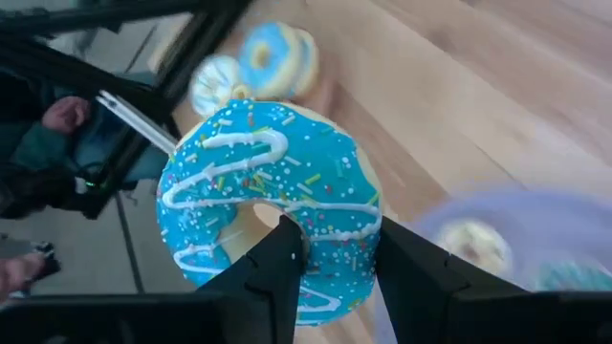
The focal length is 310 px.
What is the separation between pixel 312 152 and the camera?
87 millimetres

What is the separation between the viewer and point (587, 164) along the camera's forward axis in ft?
0.696

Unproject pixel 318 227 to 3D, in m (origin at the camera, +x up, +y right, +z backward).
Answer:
(-0.016, 0.003, -0.092)

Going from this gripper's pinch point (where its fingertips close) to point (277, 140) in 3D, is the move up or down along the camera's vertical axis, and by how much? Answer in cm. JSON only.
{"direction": "up", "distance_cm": 2.7}

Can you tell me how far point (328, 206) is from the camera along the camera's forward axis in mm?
89

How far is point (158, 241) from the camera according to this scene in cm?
173.7

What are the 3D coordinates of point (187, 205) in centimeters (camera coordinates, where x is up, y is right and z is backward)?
(-1.1, -3.8, -9.9)

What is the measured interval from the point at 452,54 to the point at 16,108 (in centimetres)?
127.6

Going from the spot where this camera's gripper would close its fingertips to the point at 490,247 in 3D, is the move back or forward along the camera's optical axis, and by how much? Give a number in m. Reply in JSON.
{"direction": "forward", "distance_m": 0.109}

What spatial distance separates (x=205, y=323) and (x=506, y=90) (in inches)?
11.30

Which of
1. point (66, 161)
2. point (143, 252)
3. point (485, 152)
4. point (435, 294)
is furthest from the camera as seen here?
point (143, 252)

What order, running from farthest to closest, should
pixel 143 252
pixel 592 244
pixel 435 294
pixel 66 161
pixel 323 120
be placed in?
pixel 143 252, pixel 66 161, pixel 592 244, pixel 323 120, pixel 435 294

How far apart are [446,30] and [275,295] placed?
307mm

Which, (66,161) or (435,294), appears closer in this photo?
(435,294)

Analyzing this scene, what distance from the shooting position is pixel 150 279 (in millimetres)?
1706

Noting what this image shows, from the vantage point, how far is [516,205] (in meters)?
0.219

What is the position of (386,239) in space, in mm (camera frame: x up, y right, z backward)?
(-19, 23, -89)

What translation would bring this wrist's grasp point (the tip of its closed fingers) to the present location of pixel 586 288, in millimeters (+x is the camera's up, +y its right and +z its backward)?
(-52, 158, -78)

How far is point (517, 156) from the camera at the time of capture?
236mm

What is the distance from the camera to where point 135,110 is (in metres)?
0.462

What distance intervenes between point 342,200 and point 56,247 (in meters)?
3.263

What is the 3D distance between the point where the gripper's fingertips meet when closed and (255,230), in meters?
0.029

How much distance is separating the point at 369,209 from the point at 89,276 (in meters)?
2.629

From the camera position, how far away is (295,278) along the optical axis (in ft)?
0.279

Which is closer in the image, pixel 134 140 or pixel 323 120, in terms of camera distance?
pixel 323 120

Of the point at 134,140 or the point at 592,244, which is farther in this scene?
the point at 134,140

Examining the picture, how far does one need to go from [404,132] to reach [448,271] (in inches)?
9.47
